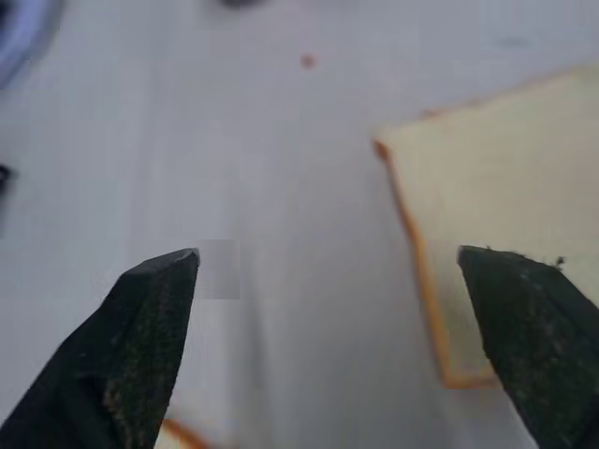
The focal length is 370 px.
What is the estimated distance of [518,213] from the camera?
14.0 cm

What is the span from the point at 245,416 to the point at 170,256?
101 millimetres

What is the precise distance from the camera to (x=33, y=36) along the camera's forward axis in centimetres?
38.3

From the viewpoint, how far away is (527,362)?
7.2 centimetres

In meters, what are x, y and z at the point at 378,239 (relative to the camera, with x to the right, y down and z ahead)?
(0.034, 0.006, 0.163)

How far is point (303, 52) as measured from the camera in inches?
8.72

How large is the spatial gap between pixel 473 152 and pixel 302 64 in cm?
11.5

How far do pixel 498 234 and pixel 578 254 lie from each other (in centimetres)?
2.6

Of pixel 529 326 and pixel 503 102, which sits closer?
pixel 529 326

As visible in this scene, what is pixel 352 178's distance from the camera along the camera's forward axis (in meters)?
0.178

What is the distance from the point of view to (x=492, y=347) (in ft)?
0.278

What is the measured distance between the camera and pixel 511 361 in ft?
0.253

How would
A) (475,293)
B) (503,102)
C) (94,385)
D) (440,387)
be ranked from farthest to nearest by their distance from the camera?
1. (503,102)
2. (440,387)
3. (475,293)
4. (94,385)

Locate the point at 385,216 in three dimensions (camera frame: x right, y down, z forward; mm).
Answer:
(38, -4, 165)

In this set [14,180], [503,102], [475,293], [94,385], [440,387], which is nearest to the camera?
[94,385]

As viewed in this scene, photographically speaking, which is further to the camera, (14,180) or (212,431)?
(14,180)

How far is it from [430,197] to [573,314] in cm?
9.8

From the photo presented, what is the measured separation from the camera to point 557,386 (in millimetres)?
64

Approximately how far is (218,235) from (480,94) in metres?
0.145

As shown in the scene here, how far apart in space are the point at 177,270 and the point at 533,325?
0.243 ft

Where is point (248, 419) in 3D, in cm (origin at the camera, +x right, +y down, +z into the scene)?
(-2.2, 8.3, 15.7)

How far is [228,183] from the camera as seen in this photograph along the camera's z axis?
20.8 cm
